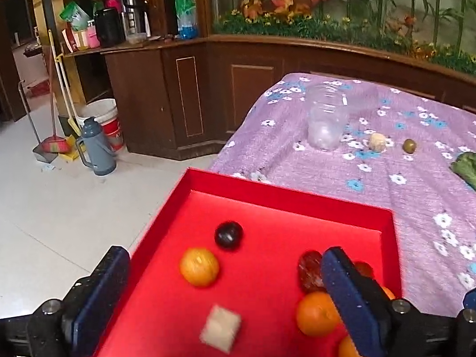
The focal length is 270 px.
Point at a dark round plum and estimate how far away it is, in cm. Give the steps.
Pixel: (228, 234)
Opposite edges: (228, 221), (228, 250)
Apparent size = 250 - 221 = 29 px
Real size: about 2.7 cm
Depth = focal length * real size / apparent size = 270 * 2.7 / 29 = 25.1 cm
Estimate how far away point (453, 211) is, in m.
0.275
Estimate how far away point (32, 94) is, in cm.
307.8
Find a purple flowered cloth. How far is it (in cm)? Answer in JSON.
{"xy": [415, 188], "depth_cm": 31.8}
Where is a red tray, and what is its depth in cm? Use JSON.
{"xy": [159, 318], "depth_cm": 20.0}
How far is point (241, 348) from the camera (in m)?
0.182
